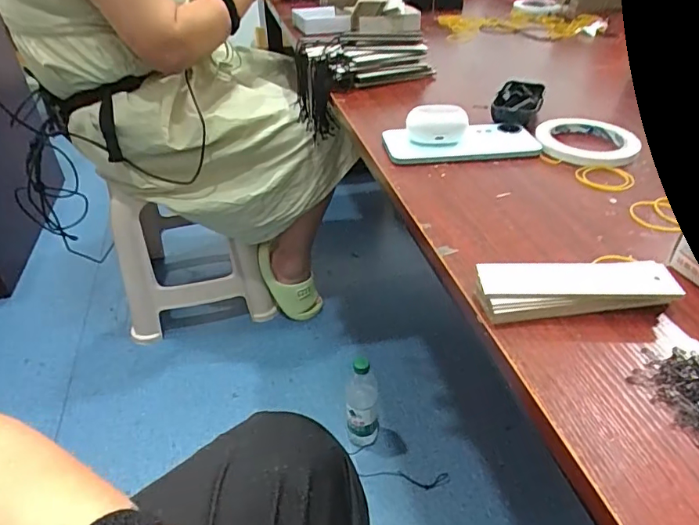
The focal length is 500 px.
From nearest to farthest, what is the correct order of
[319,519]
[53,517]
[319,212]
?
[53,517]
[319,519]
[319,212]

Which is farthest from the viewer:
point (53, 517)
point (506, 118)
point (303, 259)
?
point (303, 259)

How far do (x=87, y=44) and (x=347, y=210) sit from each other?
103.0 cm

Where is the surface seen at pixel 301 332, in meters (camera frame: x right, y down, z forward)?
(-0.131, 0.192, 1.357)

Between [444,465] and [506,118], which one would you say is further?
[444,465]

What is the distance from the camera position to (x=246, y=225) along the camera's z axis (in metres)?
1.097

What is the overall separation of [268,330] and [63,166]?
0.634 meters

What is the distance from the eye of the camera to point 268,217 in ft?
3.570

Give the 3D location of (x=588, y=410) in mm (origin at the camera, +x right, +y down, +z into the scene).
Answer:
(129, 80, 268)

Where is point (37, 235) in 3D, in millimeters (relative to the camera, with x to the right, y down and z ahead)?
(-809, -70, 1286)

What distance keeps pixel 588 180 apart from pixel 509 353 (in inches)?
10.50

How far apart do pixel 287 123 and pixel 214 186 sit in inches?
8.44

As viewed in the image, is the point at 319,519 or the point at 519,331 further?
the point at 319,519

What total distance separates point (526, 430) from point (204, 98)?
0.962m

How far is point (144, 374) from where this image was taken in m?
1.225

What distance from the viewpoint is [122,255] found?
1.290m

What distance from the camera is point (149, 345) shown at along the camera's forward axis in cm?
128.8

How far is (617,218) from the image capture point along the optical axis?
1.404ft

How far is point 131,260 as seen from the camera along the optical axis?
1283mm

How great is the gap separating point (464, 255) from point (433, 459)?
30.46 inches

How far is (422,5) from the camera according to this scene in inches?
46.16

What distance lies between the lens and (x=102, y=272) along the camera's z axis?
135.1 centimetres
